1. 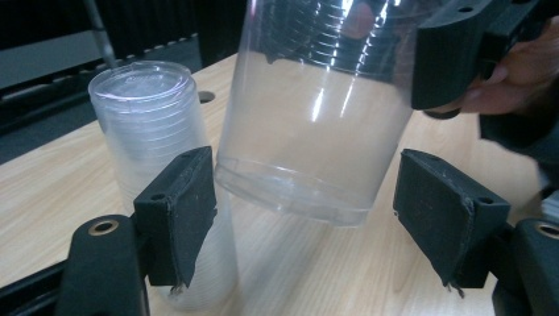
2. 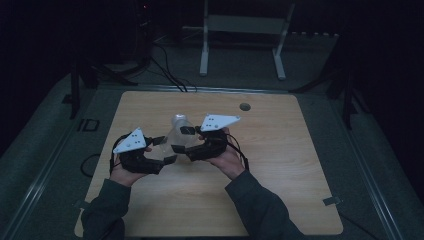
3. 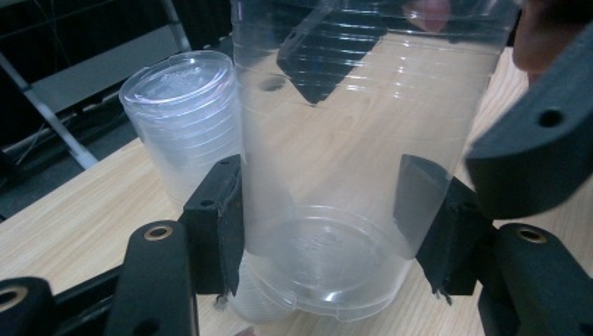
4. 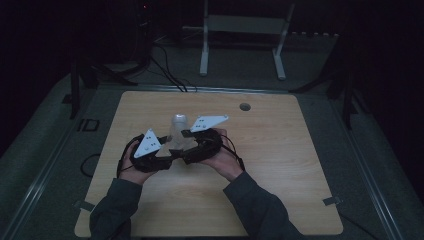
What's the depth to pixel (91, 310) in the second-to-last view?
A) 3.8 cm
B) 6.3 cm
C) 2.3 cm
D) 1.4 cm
B) 6.3 cm
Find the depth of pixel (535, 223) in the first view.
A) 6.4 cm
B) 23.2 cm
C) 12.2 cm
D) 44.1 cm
A) 6.4 cm
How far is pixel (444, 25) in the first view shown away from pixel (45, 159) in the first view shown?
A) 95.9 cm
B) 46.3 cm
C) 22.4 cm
B) 46.3 cm
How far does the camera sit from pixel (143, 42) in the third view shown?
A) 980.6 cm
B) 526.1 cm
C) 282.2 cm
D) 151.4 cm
D) 151.4 cm
